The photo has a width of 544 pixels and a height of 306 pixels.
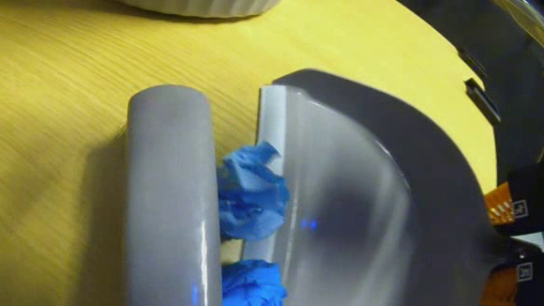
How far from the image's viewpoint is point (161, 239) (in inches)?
3.76

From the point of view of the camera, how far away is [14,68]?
143 millimetres

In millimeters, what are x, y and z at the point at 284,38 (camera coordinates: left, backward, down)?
(-18, -246, -113)

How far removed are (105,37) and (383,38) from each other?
0.30m

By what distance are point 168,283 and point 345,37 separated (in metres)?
0.30

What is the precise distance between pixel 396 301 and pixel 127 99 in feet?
0.81

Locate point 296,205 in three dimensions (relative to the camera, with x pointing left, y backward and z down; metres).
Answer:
(-0.016, -0.183, 0.035)

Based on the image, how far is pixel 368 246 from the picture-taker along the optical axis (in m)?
0.20

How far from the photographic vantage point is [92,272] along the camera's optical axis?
11.7cm

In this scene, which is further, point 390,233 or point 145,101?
point 390,233

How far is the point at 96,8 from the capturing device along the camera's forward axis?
0.19m

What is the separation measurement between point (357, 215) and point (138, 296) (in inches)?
6.21

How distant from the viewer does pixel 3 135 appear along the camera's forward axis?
123 mm

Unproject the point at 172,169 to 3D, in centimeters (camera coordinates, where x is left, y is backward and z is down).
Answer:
(3.8, -11.1, 0.7)

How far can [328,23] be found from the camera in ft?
0.95

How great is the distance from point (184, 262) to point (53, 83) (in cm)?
15.4

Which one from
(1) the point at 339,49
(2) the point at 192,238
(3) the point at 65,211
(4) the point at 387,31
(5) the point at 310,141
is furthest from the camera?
(4) the point at 387,31

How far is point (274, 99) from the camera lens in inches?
8.06

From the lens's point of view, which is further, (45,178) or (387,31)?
(387,31)

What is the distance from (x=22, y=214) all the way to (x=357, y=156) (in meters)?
0.22

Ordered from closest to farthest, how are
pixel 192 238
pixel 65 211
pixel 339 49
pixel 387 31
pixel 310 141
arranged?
pixel 192 238, pixel 65 211, pixel 310 141, pixel 339 49, pixel 387 31

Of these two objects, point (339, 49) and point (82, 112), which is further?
point (339, 49)

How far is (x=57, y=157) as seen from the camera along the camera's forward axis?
0.13 m
